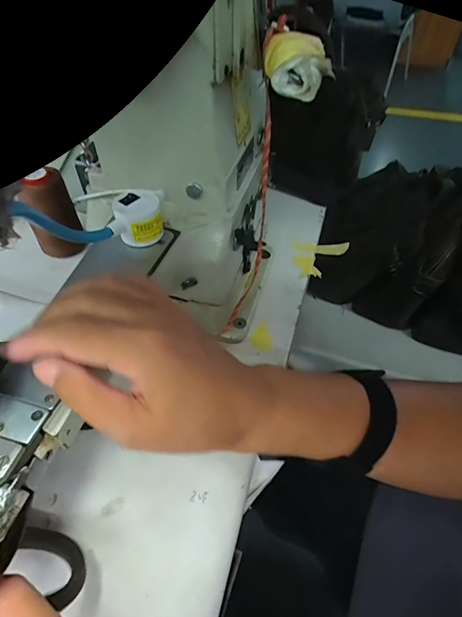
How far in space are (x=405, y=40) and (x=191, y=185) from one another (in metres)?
2.340

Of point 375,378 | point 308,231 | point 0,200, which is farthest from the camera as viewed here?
point 308,231

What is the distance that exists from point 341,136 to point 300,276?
0.604 feet

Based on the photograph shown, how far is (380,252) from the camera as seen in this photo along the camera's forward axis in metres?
0.566

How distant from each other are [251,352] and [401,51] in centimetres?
229.8

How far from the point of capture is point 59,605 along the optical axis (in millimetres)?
236

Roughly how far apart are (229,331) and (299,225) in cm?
22.6

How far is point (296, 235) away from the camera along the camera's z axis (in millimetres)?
549

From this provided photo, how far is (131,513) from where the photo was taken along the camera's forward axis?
1.008ft

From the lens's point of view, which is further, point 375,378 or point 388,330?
point 388,330

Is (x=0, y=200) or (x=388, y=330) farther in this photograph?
(x=388, y=330)

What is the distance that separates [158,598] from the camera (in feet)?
0.893

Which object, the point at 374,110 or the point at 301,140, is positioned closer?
the point at 374,110

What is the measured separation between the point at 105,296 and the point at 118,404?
0.061 metres

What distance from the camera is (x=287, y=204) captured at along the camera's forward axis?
0.581m

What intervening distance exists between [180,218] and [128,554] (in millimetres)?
274

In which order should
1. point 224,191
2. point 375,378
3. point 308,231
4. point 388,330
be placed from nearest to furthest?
1. point 375,378
2. point 224,191
3. point 308,231
4. point 388,330

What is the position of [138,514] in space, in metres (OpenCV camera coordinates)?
(-0.076, 0.168, 0.307)

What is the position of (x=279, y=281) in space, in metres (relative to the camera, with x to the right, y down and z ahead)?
(0.062, -0.035, 0.481)

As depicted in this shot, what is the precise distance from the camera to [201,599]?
273 mm

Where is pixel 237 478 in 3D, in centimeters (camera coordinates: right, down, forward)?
(0.6, 14.4, 31.9)

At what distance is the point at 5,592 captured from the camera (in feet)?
0.614

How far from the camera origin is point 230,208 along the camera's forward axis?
333 millimetres
